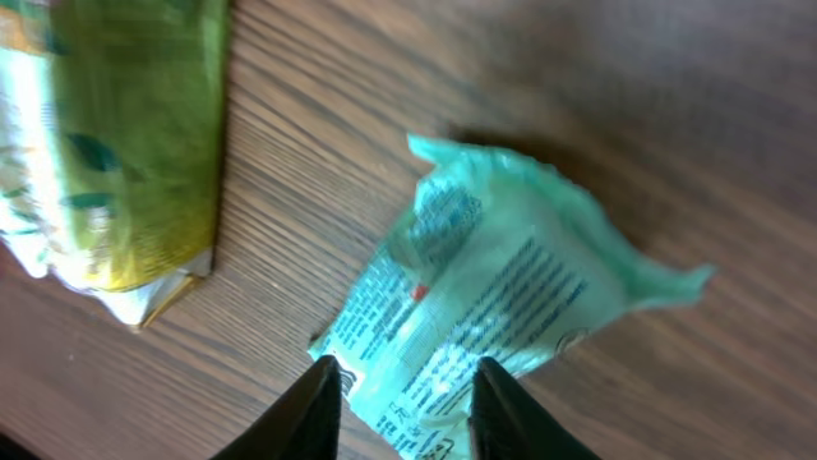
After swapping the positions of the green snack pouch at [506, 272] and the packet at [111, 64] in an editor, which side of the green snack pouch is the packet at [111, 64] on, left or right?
right
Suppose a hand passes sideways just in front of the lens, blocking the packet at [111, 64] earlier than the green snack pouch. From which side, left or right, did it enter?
left
